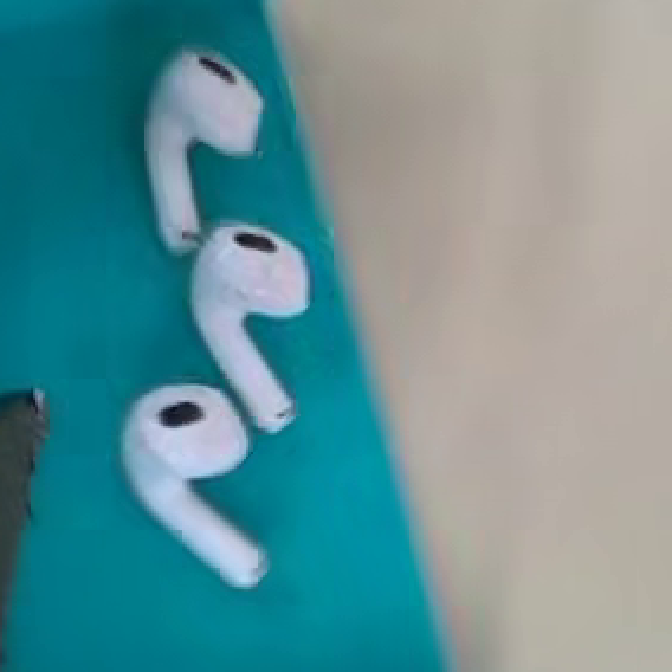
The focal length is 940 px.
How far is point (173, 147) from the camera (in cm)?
18.7
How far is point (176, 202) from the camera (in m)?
0.186
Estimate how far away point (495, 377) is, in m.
0.199
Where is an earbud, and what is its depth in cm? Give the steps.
Position in the image: (204, 102)
Edge pixels: (177, 252), (216, 55)
Span in pixels = √((216 - 177)² + (252 - 55)²) = 201 px
Actual span ≈ 4.0 cm
Depth = focal length × actual span / span in pixels = 940 × 4.0 / 201 = 18.7 cm
